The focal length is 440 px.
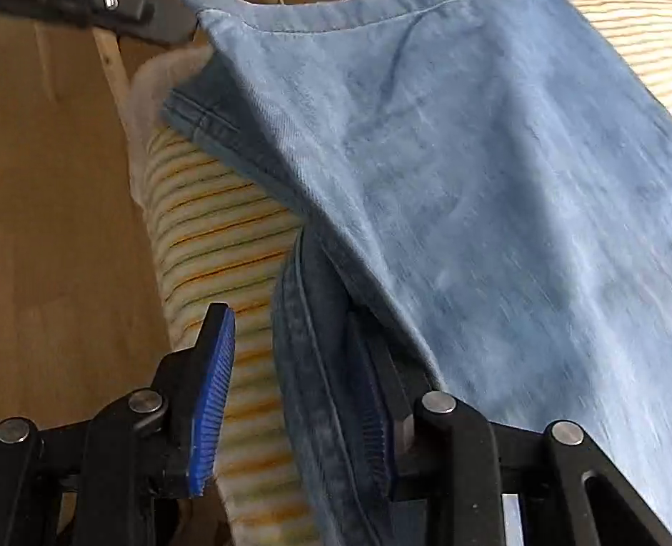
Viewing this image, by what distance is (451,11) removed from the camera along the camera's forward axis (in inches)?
8.37

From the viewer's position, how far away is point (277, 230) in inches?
6.49

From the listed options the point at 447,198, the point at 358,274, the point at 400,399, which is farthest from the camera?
the point at 447,198

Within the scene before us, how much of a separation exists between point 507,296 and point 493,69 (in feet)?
0.380

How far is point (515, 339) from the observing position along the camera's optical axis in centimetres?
13.9

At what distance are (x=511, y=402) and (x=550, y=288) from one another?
4.3 centimetres

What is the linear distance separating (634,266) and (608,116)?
8.5 centimetres

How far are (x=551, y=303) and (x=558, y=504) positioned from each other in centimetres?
9.3

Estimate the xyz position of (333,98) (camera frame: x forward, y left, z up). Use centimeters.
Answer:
(18.0, 0.0, 7.5)

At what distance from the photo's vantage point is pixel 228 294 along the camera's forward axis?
0.157 meters

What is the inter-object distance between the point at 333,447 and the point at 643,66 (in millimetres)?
282

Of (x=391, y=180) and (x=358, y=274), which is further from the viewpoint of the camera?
(x=391, y=180)

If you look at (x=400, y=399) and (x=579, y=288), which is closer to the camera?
(x=400, y=399)

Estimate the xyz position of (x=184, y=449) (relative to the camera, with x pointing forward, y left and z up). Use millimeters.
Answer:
(67, 24, -30)

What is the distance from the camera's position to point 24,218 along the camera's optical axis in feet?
2.262

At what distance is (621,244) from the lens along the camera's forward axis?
0.159 m

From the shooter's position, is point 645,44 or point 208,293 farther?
point 645,44

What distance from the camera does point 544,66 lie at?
0.646 feet

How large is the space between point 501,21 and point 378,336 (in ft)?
0.665

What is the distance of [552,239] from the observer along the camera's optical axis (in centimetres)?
15.1

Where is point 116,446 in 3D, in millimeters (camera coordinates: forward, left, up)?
(62, 35, -30)

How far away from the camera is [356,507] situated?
0.111 meters

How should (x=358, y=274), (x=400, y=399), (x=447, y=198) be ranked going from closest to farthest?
(x=400, y=399) → (x=358, y=274) → (x=447, y=198)
